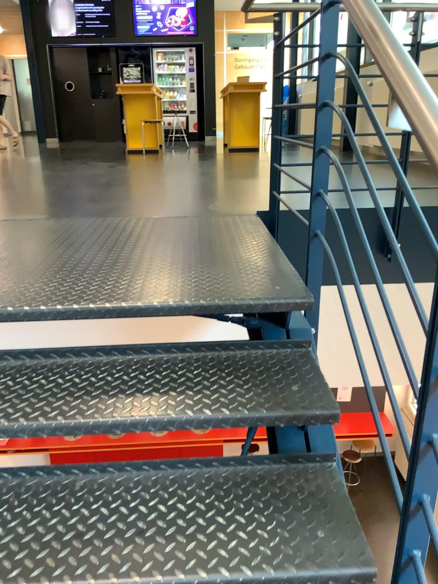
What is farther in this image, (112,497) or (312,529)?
(112,497)

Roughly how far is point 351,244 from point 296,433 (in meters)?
1.09

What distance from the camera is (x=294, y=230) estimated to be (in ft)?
8.91

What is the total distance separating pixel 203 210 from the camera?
278 centimetres

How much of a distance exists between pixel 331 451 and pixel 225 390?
0.32 meters

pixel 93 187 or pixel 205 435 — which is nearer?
pixel 205 435

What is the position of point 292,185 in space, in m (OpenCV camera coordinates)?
(0.48, -0.66, 3.18)

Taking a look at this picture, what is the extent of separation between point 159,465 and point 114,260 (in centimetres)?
85

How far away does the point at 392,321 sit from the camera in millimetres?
962

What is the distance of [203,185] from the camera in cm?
367

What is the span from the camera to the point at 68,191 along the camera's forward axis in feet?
11.2

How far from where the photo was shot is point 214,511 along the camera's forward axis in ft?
3.61

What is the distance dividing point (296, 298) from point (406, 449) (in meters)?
0.58

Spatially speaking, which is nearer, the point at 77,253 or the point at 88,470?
the point at 88,470

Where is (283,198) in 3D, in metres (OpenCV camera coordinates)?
(0.41, -0.55, 3.05)

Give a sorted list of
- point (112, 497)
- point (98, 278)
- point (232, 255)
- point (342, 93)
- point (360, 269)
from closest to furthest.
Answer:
point (112, 497)
point (342, 93)
point (98, 278)
point (232, 255)
point (360, 269)

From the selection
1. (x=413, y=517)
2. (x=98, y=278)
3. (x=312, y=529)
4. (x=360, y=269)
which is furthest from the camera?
(x=360, y=269)

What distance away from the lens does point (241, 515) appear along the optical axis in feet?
3.57

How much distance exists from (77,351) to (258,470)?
0.63 m

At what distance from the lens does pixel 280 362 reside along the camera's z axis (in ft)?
4.59

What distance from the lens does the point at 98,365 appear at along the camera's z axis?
1.40 metres

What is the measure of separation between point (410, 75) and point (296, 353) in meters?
0.93

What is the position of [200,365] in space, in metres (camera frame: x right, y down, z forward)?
(-0.05, 0.23, 1.40)
